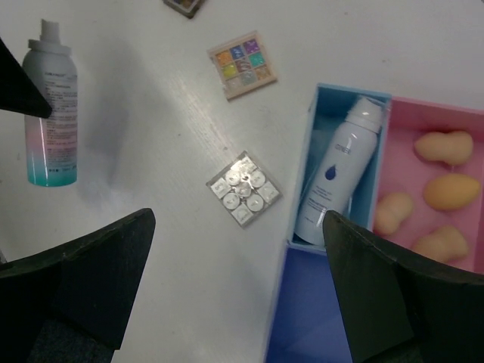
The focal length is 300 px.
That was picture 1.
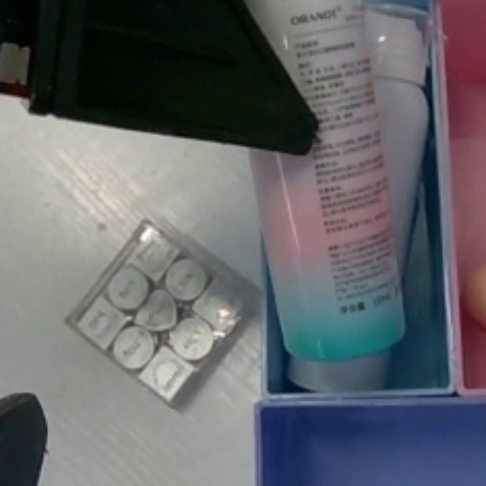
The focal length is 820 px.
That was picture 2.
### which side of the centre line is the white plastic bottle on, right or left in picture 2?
Right

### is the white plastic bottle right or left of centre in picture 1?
Left

